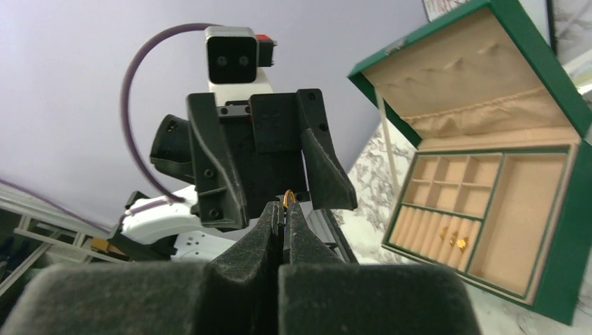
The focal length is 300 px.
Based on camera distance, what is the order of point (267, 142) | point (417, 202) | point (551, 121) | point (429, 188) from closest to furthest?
point (267, 142) < point (551, 121) < point (429, 188) < point (417, 202)

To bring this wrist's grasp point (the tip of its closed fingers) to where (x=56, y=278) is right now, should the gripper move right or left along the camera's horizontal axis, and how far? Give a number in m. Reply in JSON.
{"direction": "left", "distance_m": 0.021}

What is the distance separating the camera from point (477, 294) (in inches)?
14.81

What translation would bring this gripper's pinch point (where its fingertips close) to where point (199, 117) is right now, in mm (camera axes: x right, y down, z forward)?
(-66, -56, 68)

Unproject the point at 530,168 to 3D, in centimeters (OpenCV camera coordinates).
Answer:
(26.2, -0.1, 33.7)

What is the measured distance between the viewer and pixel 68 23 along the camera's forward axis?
2.019 ft

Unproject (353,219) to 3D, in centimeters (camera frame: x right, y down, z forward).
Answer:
(12.7, 11.4, 69.0)

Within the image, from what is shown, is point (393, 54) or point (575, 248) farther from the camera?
point (393, 54)

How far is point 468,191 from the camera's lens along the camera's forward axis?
1.307ft

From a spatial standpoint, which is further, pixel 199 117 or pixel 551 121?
pixel 551 121

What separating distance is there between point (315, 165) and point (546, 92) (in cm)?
24.8

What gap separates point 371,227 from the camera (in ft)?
2.036

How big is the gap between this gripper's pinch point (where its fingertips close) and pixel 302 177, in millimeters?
115

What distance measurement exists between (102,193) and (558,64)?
0.891 meters

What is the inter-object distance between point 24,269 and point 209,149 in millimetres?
2735

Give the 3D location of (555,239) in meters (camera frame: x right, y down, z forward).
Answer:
(0.241, 0.066, 0.281)

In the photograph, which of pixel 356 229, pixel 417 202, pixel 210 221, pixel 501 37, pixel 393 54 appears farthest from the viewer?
pixel 356 229

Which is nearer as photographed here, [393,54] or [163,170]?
[163,170]

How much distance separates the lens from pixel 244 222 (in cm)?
16.1

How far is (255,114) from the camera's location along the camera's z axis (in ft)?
0.819

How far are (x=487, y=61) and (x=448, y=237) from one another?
21.2 cm

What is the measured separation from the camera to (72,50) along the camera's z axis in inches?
24.98

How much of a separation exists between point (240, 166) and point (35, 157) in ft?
2.391

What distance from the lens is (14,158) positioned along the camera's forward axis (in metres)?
0.696

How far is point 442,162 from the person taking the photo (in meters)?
0.449

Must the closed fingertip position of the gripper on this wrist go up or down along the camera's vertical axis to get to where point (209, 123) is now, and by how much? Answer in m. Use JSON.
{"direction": "up", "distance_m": 0.052}

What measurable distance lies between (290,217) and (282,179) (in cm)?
13.9
